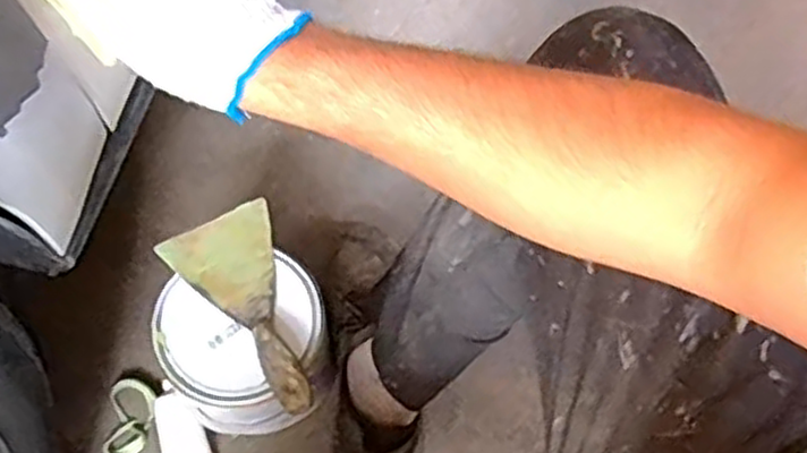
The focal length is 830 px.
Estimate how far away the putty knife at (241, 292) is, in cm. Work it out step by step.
Edge pixels: (208, 221), (297, 413)
Real size across the line of sight: about 19.2 cm
Apparent size = sqrt((297 - 208)^2 + (413 - 221)^2) = 212 px
Distance = focal length * real size / apparent size = 830 * 19.2 / 212 = 75.2 cm
